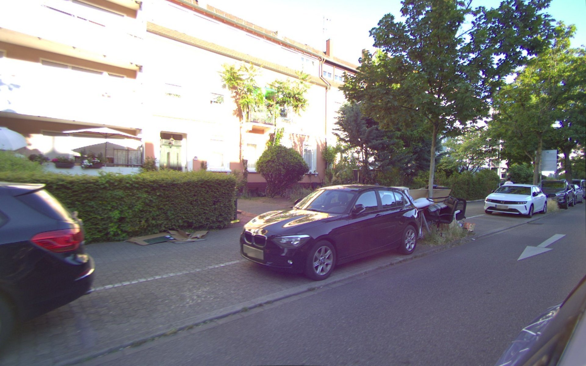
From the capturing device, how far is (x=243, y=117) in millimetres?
17360

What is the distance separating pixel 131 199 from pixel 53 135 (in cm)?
810

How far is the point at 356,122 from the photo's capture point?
13459 millimetres

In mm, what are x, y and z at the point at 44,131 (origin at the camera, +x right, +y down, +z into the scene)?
(-9894, -1870, 12229)

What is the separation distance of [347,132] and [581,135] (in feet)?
63.6

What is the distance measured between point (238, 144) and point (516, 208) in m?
14.1

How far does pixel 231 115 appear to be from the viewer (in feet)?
57.6

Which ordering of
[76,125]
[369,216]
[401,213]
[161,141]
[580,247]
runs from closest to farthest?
[369,216]
[401,213]
[580,247]
[76,125]
[161,141]

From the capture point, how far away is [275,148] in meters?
15.7

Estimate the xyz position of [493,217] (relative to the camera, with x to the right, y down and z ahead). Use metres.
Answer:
(8.67, 1.54, 12.86)

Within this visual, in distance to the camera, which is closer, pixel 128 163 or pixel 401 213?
pixel 401 213

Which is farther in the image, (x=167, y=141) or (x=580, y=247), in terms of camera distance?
(x=167, y=141)

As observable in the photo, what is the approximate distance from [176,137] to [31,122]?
6.09 meters

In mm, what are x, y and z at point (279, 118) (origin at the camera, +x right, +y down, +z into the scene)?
(-604, -3821, 19725)

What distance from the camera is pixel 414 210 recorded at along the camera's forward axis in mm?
6623

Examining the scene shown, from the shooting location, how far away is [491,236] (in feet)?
28.4

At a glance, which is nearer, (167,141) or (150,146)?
(150,146)

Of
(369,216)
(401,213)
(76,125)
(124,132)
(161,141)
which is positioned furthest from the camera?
(161,141)

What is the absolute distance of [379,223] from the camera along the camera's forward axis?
5700mm

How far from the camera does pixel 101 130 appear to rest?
463 inches

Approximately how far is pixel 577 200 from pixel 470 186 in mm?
6084

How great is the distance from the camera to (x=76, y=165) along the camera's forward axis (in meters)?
11.8

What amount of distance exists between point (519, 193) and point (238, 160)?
46.5 ft
